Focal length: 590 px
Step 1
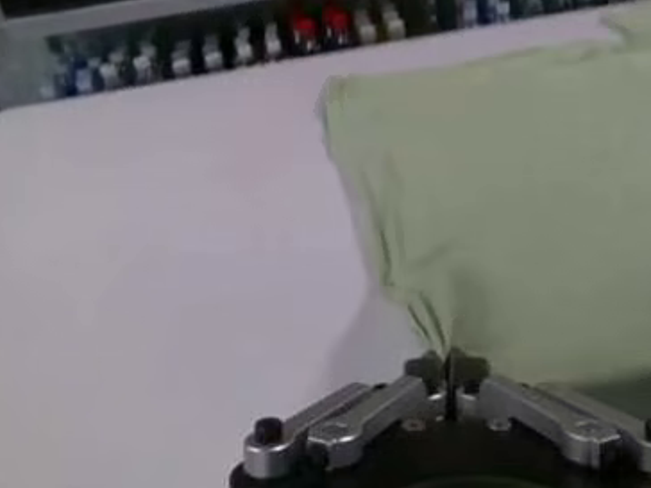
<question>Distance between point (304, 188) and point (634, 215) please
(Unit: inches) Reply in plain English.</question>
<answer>Measured point to point, point (304, 188) and point (634, 215) are 9.7 inches apart.</answer>
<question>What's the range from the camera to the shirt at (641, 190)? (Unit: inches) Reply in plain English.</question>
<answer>The shirt at (641, 190) sits 15.3 inches from the camera.</answer>
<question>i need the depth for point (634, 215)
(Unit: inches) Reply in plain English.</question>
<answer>Point (634, 215) appears at a camera distance of 14.6 inches.</answer>
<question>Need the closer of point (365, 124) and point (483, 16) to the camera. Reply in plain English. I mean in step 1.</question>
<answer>In the comparison between point (365, 124) and point (483, 16), the closer to the camera is point (365, 124).</answer>
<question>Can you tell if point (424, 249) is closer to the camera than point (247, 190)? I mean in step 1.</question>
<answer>Yep</answer>
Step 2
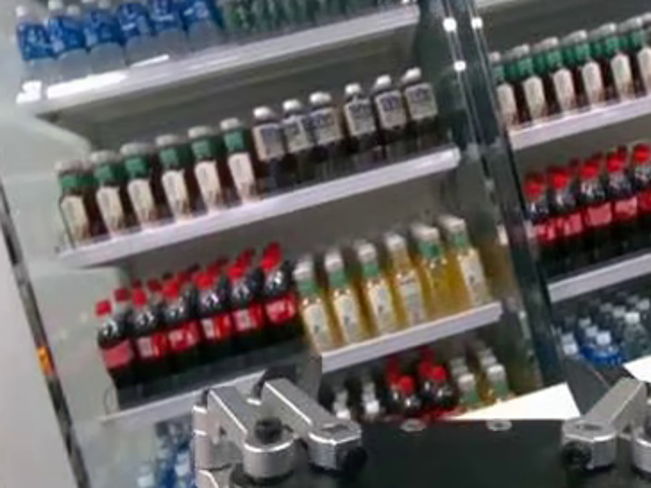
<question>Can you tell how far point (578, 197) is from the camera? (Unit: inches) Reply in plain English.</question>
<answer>Along the camera's viewing axis, point (578, 197) is 51.7 inches out.</answer>
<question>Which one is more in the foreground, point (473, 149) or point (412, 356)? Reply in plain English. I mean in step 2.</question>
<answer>Of point (473, 149) and point (412, 356), nearest the camera position is point (473, 149).</answer>
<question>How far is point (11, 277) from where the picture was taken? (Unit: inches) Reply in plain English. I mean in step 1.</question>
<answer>The z-distance from the camera to point (11, 277) is 17.9 inches.</answer>
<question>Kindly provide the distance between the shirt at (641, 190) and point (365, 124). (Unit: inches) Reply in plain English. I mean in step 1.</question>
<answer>The shirt at (641, 190) and point (365, 124) sit about 9.6 inches from each other.</answer>
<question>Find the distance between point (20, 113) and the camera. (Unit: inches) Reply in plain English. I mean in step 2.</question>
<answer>Point (20, 113) is at a depth of 53.9 inches.</answer>
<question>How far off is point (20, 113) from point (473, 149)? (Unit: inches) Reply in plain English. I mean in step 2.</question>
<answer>From point (473, 149) to point (20, 113) it is 38.7 inches.</answer>
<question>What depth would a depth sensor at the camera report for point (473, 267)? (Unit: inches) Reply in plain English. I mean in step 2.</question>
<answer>The distance from the camera to point (473, 267) is 51.2 inches.</answer>
